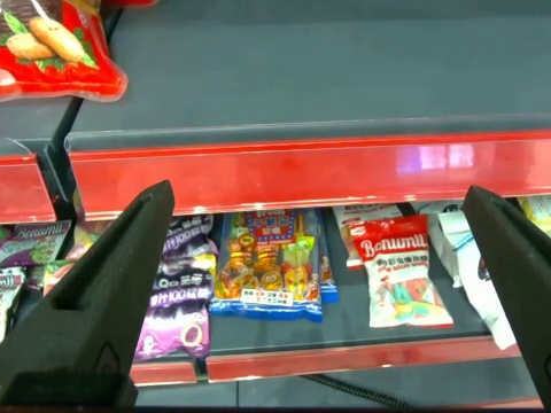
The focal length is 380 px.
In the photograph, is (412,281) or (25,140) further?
(412,281)

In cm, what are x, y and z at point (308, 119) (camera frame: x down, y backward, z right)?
(-5.1, -22.1, 1.9)

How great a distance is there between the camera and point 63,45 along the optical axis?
230 millimetres

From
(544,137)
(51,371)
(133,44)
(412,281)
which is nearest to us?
(51,371)

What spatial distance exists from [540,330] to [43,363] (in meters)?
0.10

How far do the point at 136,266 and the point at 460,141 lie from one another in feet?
0.62

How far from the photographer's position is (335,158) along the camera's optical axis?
21.3 cm

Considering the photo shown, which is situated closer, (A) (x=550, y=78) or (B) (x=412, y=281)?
(A) (x=550, y=78)

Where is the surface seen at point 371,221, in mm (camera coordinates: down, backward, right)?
(21, -492, 127)

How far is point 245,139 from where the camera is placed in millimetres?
221

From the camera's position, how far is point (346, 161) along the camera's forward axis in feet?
0.70

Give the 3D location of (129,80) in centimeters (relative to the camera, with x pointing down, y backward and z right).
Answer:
(-8.3, -25.1, -9.6)

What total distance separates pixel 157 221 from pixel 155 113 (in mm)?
138

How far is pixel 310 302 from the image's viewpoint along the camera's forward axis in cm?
34.3

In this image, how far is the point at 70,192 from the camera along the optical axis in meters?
0.23

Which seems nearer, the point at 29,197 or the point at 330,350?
the point at 29,197

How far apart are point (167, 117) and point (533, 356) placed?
0.21 meters

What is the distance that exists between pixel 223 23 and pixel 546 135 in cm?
23.8

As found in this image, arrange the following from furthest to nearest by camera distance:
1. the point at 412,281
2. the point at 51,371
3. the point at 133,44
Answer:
the point at 412,281
the point at 133,44
the point at 51,371

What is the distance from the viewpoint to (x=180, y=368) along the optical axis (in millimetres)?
345

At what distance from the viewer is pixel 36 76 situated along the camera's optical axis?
0.774ft

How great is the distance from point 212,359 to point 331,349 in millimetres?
106

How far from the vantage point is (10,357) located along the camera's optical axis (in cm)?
6.8
